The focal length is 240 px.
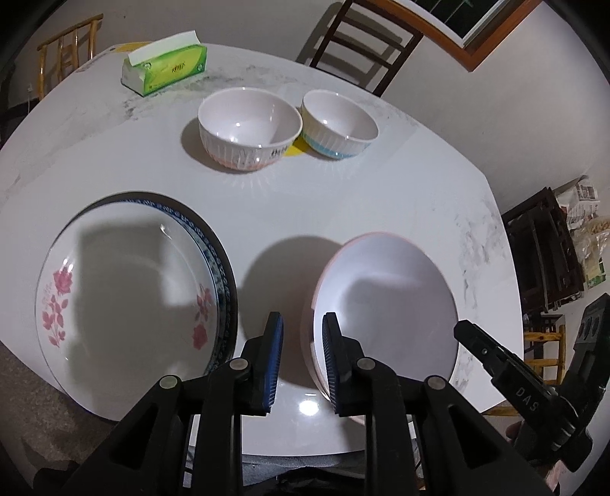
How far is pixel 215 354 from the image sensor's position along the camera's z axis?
145 mm

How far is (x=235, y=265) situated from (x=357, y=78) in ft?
3.777

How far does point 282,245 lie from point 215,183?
102mm

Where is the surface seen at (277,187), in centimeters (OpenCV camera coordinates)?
(-3.0, -8.2, 26.1)

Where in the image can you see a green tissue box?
(166, 69)

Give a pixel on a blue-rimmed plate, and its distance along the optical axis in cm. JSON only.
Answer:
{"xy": [223, 263], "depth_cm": 18.1}

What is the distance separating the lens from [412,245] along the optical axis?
185mm

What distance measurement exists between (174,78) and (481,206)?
0.750m

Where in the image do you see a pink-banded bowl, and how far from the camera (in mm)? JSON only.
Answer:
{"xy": [250, 128], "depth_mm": 263}

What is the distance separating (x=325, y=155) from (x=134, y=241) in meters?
0.250

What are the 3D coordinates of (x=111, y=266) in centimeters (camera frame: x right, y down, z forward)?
(-17.3, 0.6, 15.8)

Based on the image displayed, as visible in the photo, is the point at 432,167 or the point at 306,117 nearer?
the point at 306,117

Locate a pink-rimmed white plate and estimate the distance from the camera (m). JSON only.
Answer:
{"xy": [385, 301], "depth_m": 0.209}

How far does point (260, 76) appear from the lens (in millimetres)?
348

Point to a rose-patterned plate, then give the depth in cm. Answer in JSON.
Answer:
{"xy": [130, 290], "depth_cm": 16.0}

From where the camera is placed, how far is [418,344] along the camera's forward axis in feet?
0.628

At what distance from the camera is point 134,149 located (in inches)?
8.29

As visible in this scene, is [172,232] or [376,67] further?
[376,67]

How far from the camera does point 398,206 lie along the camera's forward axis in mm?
330

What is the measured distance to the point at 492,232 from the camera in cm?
46.6

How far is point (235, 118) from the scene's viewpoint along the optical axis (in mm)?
246

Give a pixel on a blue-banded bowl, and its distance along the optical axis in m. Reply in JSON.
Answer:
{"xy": [339, 124], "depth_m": 0.323}

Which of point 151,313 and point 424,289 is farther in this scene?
point 424,289
